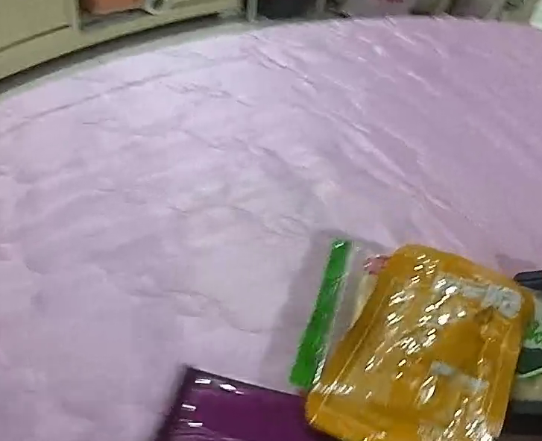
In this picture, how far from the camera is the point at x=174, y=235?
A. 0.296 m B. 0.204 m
B
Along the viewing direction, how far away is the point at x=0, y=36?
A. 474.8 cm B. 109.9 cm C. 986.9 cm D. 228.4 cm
B
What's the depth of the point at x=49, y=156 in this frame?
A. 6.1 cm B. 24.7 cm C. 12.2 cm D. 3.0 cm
B
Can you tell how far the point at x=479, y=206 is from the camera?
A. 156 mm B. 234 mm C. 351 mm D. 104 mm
B
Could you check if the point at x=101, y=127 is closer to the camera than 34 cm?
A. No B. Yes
B
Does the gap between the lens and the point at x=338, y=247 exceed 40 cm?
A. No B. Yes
A
